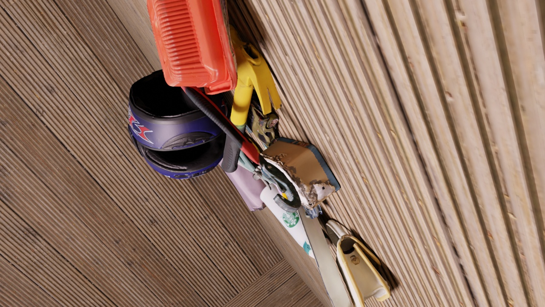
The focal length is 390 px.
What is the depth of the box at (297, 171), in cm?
64.8
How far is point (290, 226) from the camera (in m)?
0.947
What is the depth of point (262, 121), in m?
0.667
